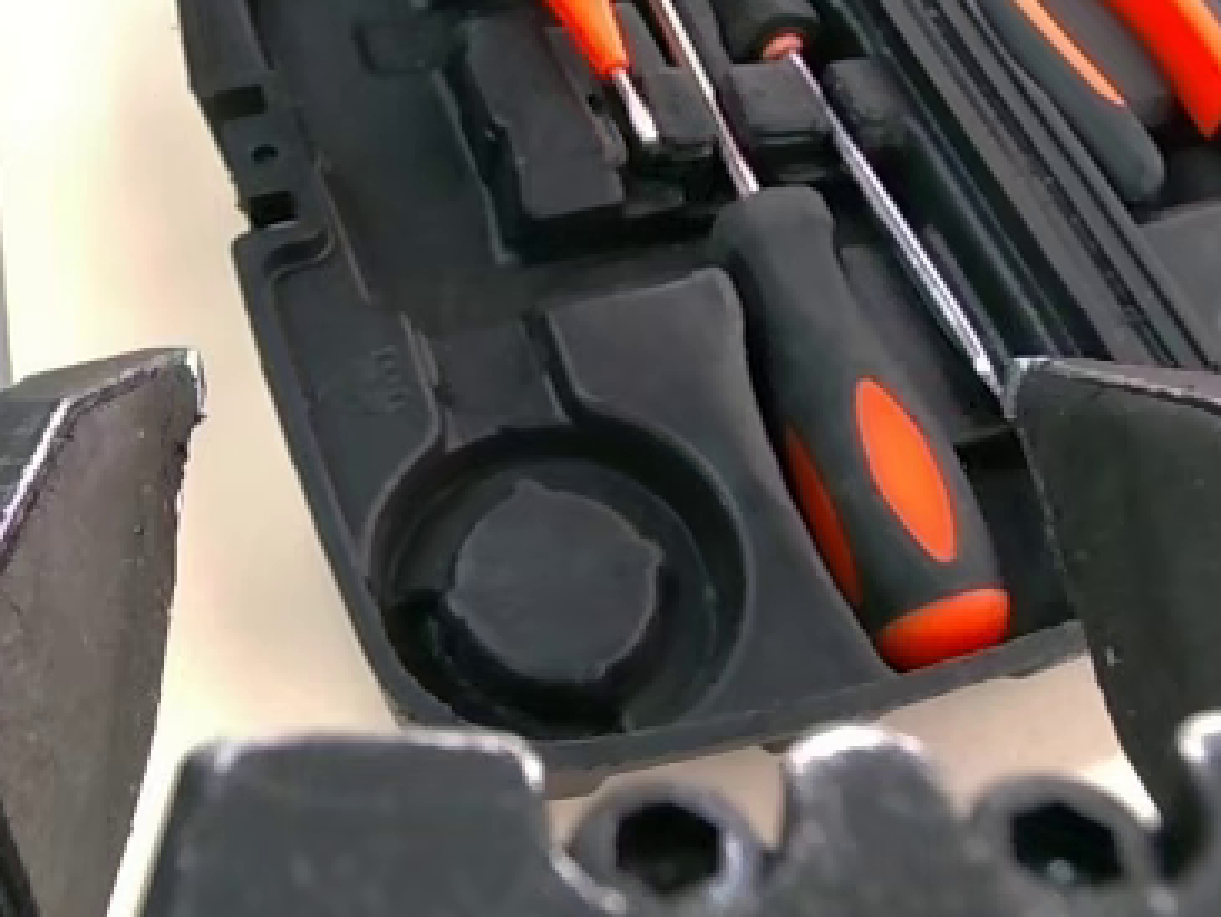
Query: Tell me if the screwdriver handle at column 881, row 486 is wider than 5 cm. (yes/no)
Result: no
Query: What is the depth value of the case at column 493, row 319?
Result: roughly 24.6 cm
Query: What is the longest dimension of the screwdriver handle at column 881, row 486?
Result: roughly 8.7 cm
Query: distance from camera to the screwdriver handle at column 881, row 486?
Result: roughly 21.1 cm
